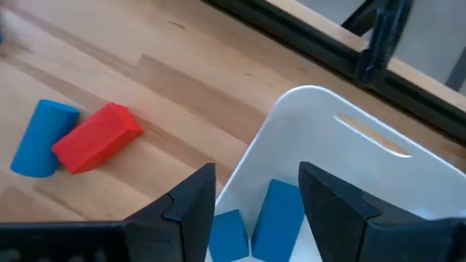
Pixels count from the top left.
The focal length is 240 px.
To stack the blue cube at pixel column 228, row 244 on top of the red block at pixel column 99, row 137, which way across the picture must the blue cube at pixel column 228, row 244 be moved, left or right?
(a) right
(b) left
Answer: b
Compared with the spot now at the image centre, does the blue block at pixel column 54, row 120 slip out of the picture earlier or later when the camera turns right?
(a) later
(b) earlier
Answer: b
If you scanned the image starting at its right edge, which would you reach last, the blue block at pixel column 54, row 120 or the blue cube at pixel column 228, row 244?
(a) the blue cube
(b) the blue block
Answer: b
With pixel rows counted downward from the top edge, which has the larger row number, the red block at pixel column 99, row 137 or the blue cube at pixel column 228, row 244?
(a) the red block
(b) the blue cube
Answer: b
